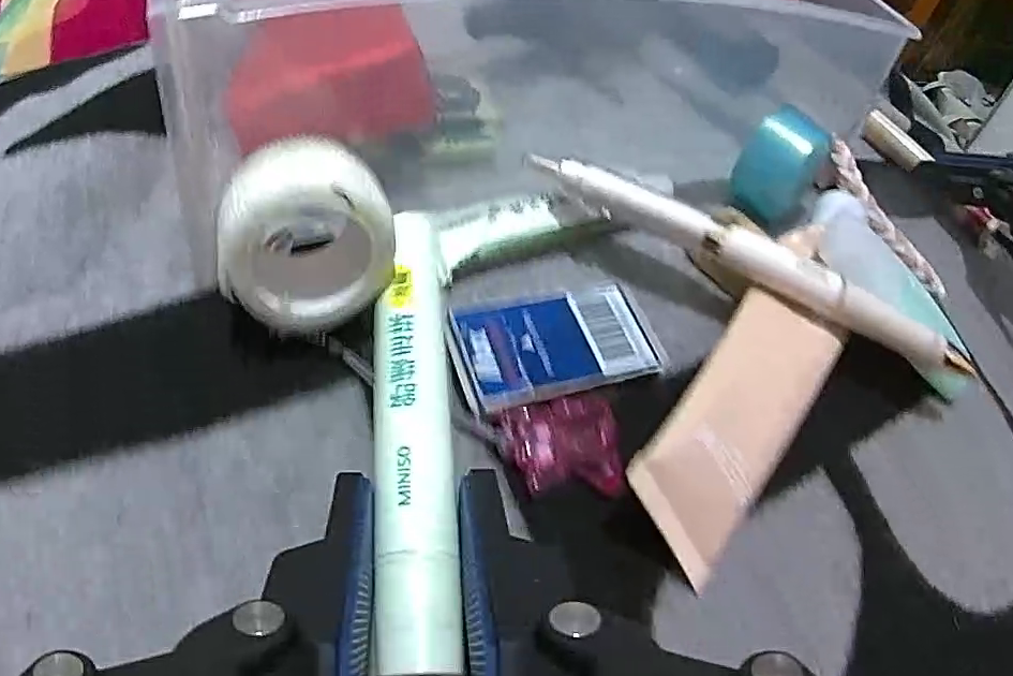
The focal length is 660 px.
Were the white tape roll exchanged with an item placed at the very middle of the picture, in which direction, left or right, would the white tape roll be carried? right
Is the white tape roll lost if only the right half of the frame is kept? yes
